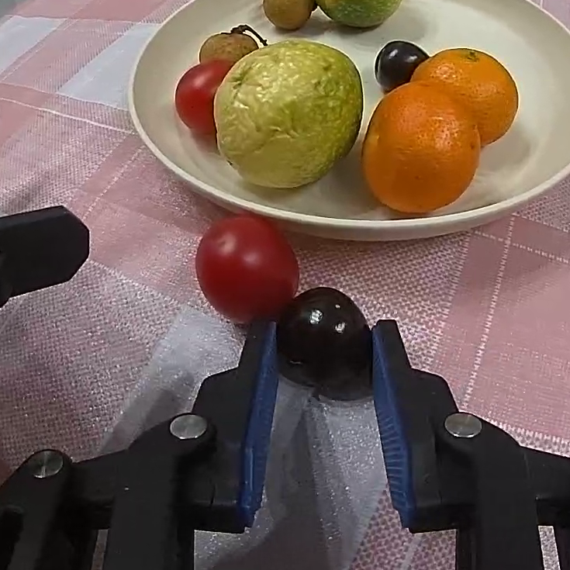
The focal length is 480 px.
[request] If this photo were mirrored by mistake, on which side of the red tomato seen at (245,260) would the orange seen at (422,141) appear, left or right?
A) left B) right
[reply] A
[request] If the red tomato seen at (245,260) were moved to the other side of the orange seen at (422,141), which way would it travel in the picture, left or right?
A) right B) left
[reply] A
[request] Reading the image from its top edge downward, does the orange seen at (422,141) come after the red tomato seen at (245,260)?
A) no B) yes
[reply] A
